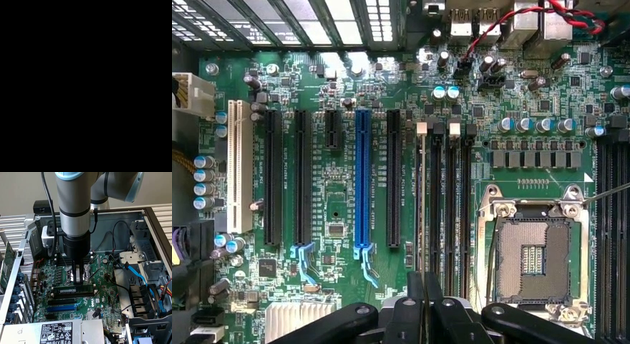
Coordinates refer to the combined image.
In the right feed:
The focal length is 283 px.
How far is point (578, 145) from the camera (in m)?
0.192
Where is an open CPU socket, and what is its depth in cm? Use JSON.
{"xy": [529, 258], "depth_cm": 19.2}
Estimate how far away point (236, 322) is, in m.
0.194
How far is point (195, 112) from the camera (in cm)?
17.9
